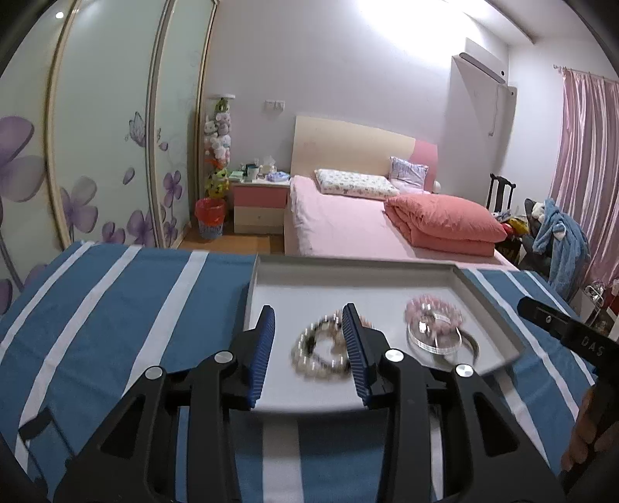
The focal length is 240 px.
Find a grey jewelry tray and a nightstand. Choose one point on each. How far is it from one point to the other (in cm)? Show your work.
Grey jewelry tray: pixel (304, 289), depth ≈ 30.6 cm
Nightstand: pixel (261, 201), depth ≈ 186.5 cm
Offset across the image ≈ 58.2 cm
Depth offset = 186.5 - 30.6 = 155.9 cm
Total distance = √(offset across the image² + depth offset²) = √(58.2² + 155.9²) = 166.4 cm
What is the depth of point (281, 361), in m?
0.206
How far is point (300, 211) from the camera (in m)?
1.416
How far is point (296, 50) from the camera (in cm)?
155.0
